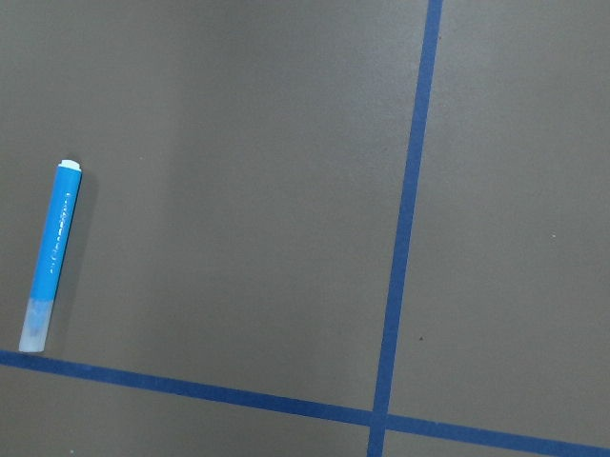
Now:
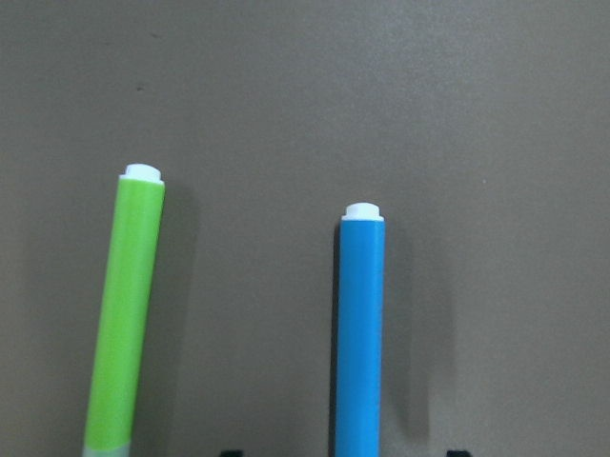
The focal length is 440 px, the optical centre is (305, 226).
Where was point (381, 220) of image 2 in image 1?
[75, 168]
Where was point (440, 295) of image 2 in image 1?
[112, 214]
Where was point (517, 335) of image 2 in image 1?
[147, 240]
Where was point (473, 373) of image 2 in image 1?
[121, 256]
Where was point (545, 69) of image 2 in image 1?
[189, 107]
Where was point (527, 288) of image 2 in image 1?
[157, 217]
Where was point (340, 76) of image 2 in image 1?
[85, 100]
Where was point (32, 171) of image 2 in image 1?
out of view
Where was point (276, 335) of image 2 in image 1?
[27, 222]
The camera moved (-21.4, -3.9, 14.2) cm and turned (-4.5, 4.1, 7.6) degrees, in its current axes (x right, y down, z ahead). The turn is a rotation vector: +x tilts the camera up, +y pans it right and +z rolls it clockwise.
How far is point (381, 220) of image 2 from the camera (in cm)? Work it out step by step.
In image 1: (75, 168)
Lens distortion: small
Corrected for the turn = (75, 168) rotated by (4.5, -4.1, -7.6) degrees = (22, 164)
Parallax in x = 22 - 381 = -359 px
Pixels from centre = 22 - 305 = -283 px
Depth = (focal length * move right - pixels from centre * move ahead) / parallax = (440 * (-21.4) - (-283) * 14.2) / (-359) = (-9416 - (-4018.6)) / (-359) = -5397.4 / (-359) = 15.0 cm
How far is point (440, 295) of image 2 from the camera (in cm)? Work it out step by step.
In image 1: (112, 214)
Lens distortion: small
Corrected for the turn = (112, 214) rotated by (4.5, -4.1, -7.6) degrees = (70, 207)
Parallax in x = 70 - 440 = -370 px
Pixels from centre = 70 - 305 = -235 px
Depth = (focal length * move right - pixels from centre * move ahead) / parallax = (440 * (-21.4) - (-235) * 14.2) / (-370) = (-9416 - (-3337)) / (-370) = -6079 / (-370) = 16.4 cm
